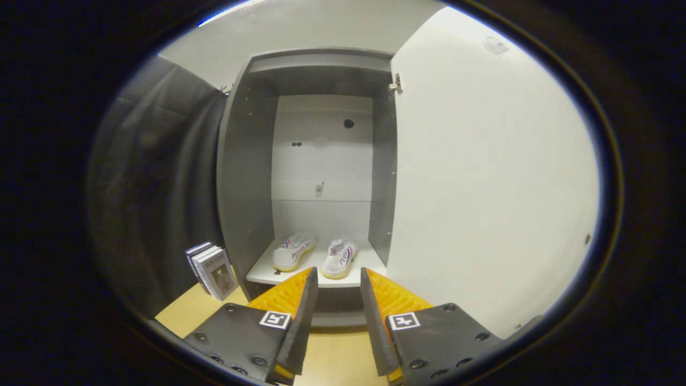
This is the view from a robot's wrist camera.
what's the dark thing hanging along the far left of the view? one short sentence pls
It's a dark, draped fabric that looks like a curtain.
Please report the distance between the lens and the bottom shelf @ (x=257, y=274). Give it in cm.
34.4
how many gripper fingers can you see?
Two fingers
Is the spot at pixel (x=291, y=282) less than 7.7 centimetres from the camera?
No
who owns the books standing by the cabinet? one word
Unknown
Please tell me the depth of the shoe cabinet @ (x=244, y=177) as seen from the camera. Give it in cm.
36.7
